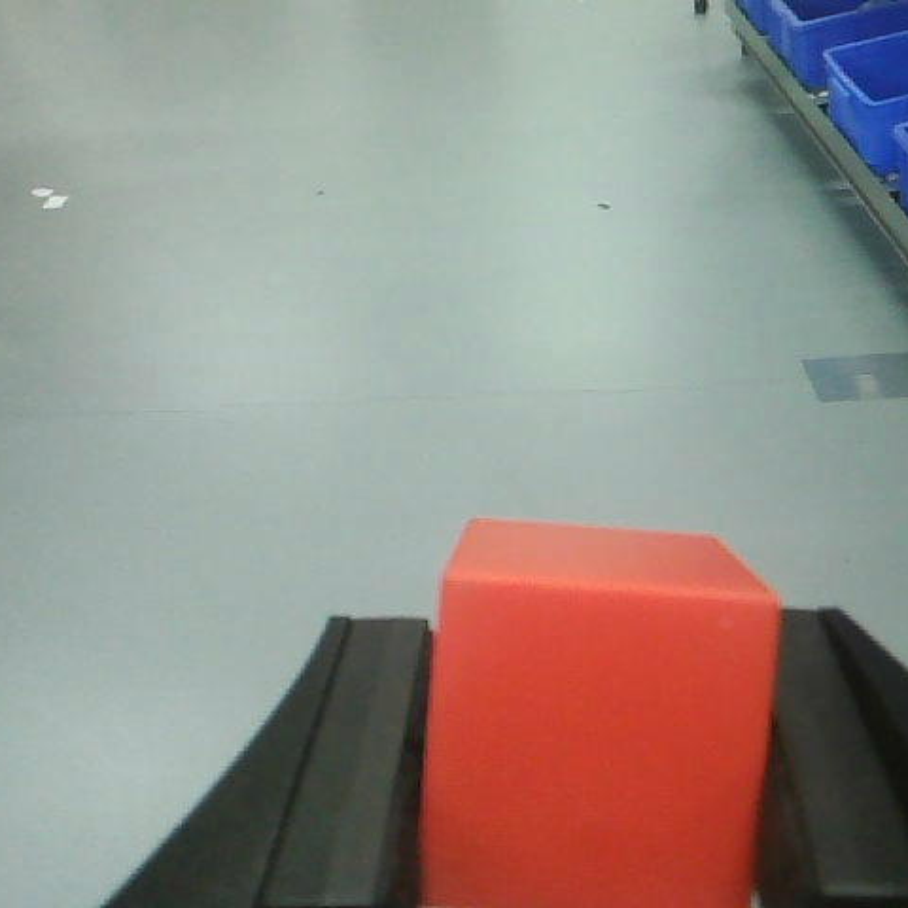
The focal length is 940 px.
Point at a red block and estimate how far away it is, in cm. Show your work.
Pixel: (606, 663)
Endpoints: (430, 710), (766, 737)
Apparent span = sqrt((766 - 430)**2 + (737 - 710)**2) = 337 px
Real span ~ 3.8 cm
Depth = focal length * real span / apparent span = 940 * 3.8 / 337 = 10.6 cm
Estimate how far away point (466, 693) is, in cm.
10.2
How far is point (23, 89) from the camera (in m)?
2.991
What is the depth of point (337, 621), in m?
0.125
